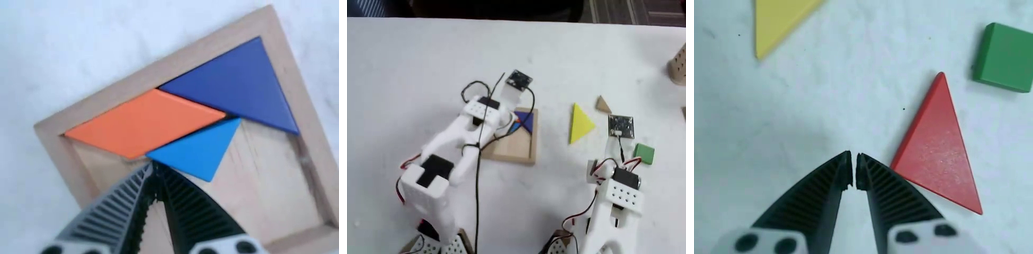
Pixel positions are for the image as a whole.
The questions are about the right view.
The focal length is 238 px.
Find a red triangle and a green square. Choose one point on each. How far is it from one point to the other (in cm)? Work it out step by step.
Red triangle: at (940, 153), depth ≈ 14.2 cm
Green square: at (1006, 56), depth ≈ 13.6 cm
Offset in the image plane ≈ 6.6 cm
Depth offset = 14.2 − 13.6 = 0.6 cm
Total distance = √(offset in the image plane² + depth offset²) = √(6.6² + 0.6²) = 6.6 cm
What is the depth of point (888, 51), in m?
0.141
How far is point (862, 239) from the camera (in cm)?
15.2
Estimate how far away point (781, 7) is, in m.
0.130
